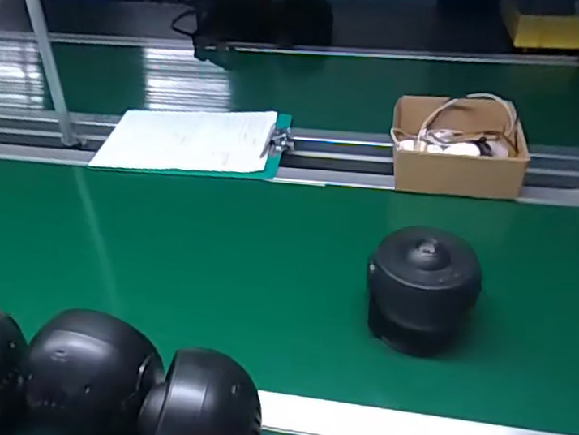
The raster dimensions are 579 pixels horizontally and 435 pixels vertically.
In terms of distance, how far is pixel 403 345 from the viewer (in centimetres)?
62.6

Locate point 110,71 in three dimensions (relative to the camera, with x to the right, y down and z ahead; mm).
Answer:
(-458, -373, 1462)

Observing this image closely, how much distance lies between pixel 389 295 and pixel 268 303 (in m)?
0.342

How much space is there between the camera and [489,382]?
1.087 metres

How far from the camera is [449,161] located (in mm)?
830

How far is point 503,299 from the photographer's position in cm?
105.8

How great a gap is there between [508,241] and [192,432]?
0.780m

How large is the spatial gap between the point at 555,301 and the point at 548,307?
18 millimetres

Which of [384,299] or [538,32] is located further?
[538,32]

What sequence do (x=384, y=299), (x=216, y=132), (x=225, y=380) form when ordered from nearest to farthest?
(x=225, y=380), (x=384, y=299), (x=216, y=132)

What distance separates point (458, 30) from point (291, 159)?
1.515 m

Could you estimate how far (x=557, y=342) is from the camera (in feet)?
3.506

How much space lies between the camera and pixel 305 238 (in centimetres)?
90.0

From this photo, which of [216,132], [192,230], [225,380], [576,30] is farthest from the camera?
[576,30]

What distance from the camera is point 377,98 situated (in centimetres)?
142.0

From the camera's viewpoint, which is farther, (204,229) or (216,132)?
(216,132)

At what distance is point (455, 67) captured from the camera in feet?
4.437

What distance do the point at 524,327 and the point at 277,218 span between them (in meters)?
0.536

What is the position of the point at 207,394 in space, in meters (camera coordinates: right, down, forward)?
(-0.063, 0.135, 0.435)

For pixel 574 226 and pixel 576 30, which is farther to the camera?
pixel 576 30

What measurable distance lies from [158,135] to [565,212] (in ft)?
2.373

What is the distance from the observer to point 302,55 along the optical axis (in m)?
1.365

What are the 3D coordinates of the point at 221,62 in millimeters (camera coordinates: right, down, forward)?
(-158, -363, 1335)
